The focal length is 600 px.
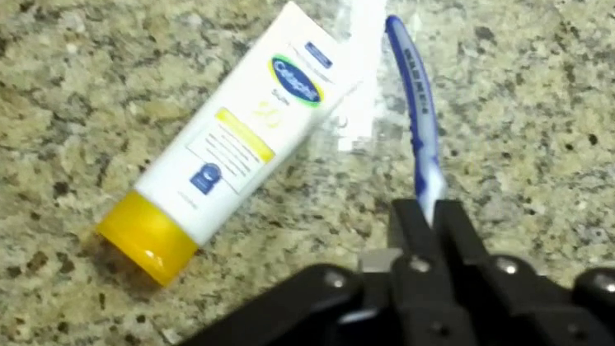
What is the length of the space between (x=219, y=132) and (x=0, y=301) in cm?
13.5

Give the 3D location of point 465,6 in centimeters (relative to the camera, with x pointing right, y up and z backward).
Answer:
(9.6, 10.2, -36.5)

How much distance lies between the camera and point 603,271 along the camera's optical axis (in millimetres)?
123

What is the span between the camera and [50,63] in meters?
0.314

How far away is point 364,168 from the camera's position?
1.124 feet

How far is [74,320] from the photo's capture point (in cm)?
30.5

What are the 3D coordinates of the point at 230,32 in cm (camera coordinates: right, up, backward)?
(-4.2, 7.8, -33.5)

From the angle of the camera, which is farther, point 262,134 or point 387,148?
point 387,148

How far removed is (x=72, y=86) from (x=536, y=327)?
0.278m

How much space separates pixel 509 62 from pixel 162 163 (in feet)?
0.708

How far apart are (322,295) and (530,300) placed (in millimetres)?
39

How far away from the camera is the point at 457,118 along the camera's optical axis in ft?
1.172

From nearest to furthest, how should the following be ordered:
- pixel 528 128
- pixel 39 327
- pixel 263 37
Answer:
pixel 39 327, pixel 263 37, pixel 528 128

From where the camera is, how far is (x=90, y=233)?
311mm

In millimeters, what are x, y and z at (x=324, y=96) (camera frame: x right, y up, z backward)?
(9, 42, -331)

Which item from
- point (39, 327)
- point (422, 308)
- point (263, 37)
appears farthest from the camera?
point (263, 37)

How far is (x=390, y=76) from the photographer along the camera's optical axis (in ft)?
1.153

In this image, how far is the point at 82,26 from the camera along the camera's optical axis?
320 millimetres

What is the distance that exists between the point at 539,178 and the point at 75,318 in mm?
272

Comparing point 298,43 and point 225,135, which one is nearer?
point 225,135

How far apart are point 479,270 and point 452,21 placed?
0.264 meters

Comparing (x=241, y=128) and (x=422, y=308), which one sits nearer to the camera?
(x=422, y=308)

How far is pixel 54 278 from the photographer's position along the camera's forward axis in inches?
12.03
